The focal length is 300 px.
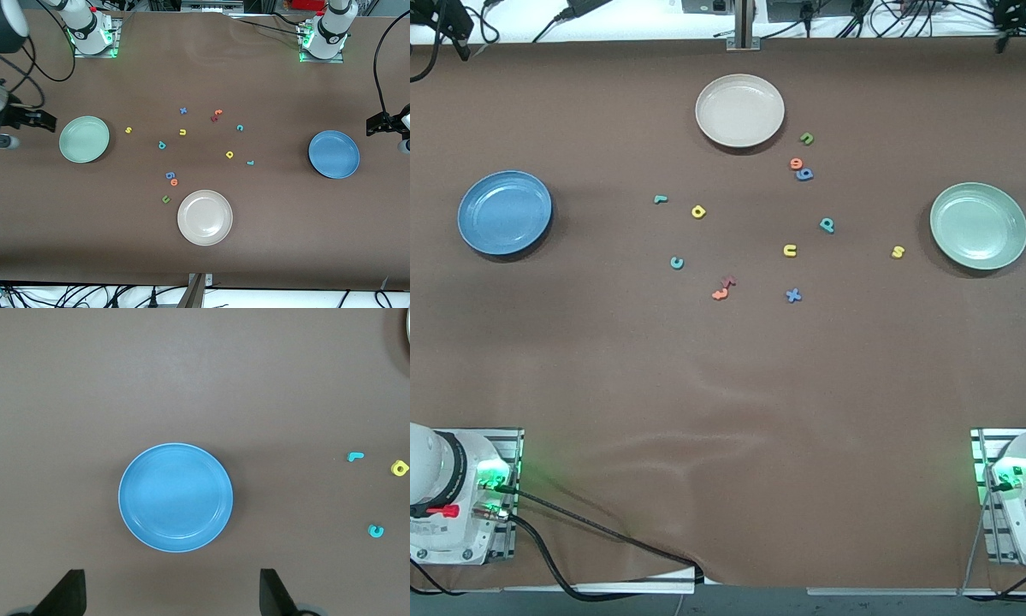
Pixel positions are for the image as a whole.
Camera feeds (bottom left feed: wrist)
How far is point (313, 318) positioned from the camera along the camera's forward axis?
48.8 centimetres

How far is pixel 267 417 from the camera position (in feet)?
1.69

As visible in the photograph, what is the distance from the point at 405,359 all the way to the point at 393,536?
31.8 cm

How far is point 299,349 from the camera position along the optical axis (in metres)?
0.50

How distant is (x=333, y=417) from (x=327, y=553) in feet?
0.84

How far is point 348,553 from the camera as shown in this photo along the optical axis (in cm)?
57.0

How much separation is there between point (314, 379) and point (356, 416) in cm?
9.8

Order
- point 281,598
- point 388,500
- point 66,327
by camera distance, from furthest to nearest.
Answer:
point 388,500 → point 66,327 → point 281,598

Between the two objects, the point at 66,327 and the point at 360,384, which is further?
the point at 360,384

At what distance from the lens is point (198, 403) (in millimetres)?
505

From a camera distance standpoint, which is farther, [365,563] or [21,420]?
[365,563]

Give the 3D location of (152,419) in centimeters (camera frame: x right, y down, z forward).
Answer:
(-9.1, -7.3, 50.6)

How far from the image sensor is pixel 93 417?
500 mm

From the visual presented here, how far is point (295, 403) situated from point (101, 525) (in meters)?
0.41

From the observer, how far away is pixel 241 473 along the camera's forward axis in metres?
0.53

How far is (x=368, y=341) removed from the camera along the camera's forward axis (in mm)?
499

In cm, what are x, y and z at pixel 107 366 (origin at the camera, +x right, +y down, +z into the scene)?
(-16.3, -15.9, 48.6)
